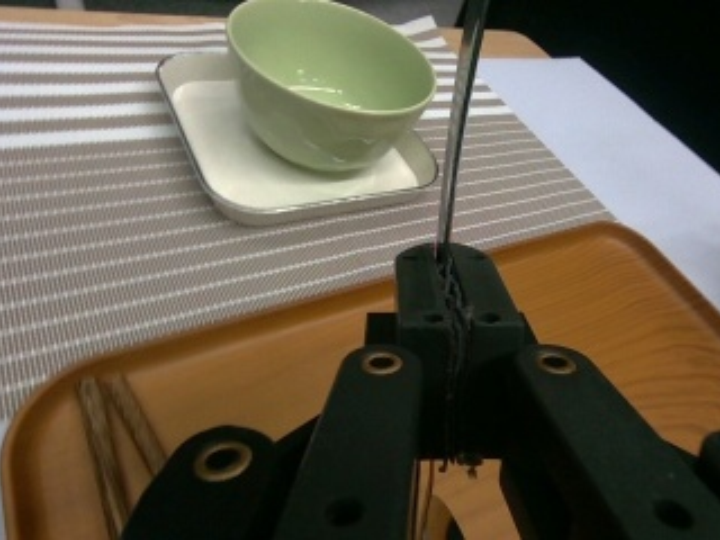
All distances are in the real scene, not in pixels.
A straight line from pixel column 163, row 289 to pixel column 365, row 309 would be 0.096 metres long.
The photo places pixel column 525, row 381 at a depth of 0.069 metres.
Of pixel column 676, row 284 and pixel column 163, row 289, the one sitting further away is pixel column 676, row 284.
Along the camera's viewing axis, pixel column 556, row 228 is 0.340 metres out.
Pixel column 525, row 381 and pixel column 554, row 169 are 0.362 metres apart.
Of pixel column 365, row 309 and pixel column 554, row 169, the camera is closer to pixel column 365, row 309.
